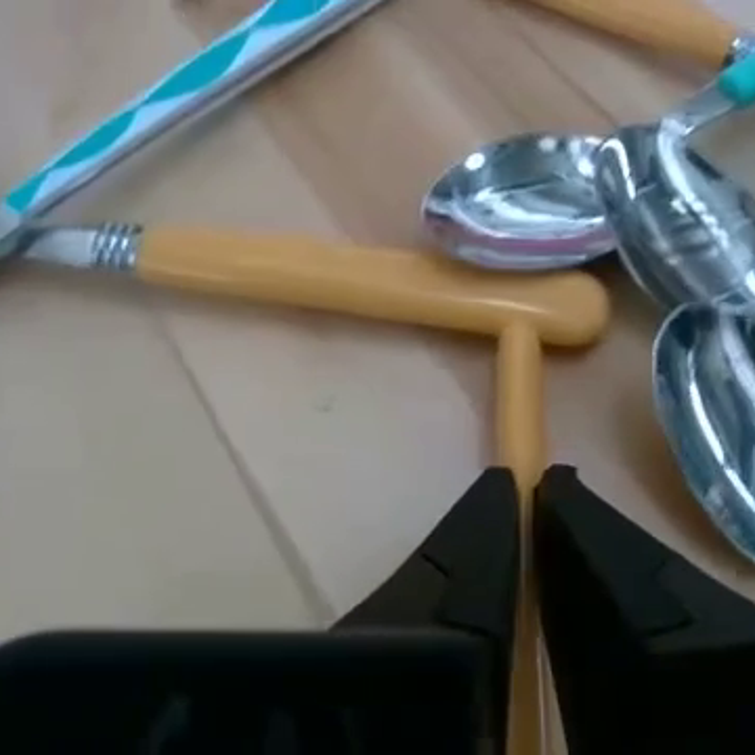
(1) will need to grip the spoon bowl at x=514, y=212, how wide is it
Solution: 3.8 centimeters
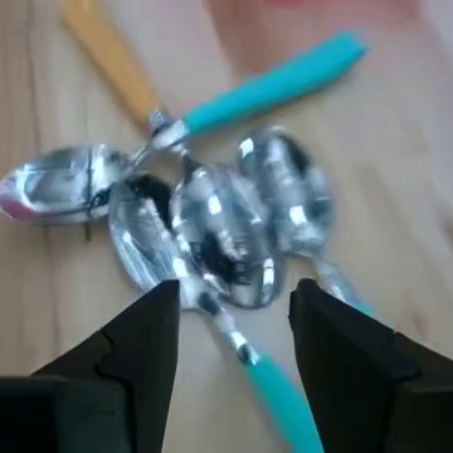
(2) will need to grip the turquoise handle at x=315, y=68, how wide is it
Solution: 1.7 centimeters
